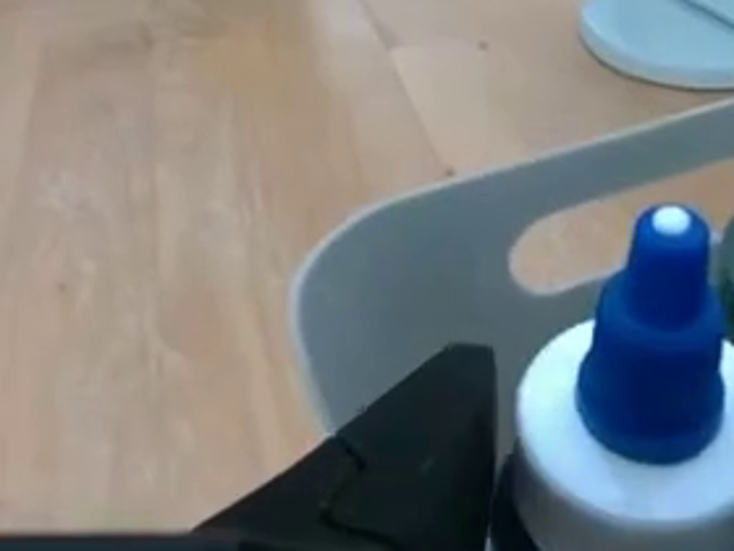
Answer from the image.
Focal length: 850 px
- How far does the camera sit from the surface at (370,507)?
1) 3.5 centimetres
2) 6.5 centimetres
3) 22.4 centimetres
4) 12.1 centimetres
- 2
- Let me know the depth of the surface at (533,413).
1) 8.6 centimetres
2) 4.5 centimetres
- 1
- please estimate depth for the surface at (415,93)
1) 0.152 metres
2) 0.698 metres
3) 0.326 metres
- 3
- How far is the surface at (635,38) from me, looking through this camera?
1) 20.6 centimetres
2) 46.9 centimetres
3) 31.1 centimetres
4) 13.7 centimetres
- 3
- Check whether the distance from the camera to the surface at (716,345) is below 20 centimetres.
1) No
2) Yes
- 2
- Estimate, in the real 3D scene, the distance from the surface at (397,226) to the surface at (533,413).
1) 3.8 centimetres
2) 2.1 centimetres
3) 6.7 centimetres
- 3
